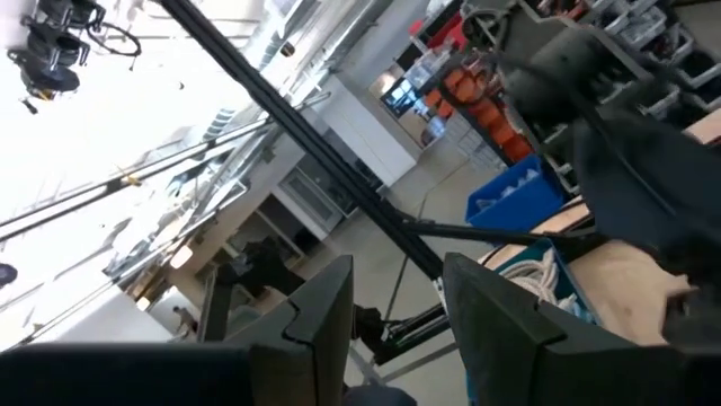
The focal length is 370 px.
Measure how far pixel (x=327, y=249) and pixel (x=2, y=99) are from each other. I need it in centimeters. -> 354.6 centimeters
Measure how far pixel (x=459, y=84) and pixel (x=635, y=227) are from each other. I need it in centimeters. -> 250.3 centimeters
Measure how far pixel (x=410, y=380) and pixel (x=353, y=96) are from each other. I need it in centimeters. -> 408.8 centimeters
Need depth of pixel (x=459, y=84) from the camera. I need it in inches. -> 98.6 inches
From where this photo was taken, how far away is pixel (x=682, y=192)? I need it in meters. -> 0.189 meters
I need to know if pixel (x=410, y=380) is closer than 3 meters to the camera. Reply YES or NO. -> YES
